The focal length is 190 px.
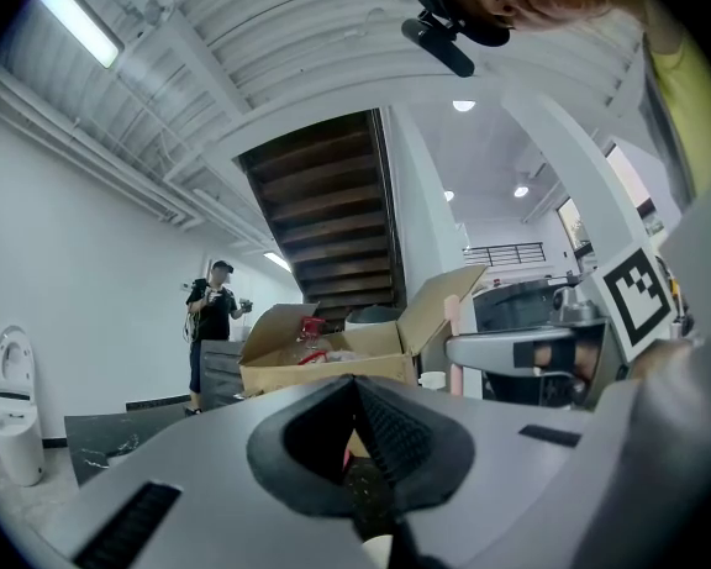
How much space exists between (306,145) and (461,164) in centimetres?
406.1

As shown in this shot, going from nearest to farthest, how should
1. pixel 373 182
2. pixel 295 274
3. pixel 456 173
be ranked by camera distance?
pixel 373 182, pixel 295 274, pixel 456 173

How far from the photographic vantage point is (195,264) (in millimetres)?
2079

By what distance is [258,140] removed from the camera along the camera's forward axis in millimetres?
1168

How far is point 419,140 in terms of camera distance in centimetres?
86.0

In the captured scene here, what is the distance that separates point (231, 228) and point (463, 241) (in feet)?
24.791

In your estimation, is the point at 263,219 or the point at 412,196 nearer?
the point at 412,196

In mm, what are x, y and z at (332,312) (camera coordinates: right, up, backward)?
(-345, -432, -2787)

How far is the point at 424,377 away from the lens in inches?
10.64

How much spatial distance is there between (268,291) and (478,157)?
5.600 metres

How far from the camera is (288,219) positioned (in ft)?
5.976

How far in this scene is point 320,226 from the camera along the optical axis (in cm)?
191.3

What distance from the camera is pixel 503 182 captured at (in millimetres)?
3973

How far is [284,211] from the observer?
1.797 metres

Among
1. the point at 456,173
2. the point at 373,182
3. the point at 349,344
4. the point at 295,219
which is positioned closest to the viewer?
the point at 349,344

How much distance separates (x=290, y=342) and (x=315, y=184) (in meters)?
1.434

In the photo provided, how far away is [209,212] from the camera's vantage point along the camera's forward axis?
6.085ft

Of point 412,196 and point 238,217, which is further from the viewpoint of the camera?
point 238,217

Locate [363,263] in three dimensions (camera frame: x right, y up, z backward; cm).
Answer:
(9.7, 25.1, -220.8)

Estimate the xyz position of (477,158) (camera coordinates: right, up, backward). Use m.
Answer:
(2.821, 2.890, -3.405)

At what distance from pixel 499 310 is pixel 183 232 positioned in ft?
10.650

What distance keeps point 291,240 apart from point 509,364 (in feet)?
6.876

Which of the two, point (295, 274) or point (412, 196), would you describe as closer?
point (412, 196)
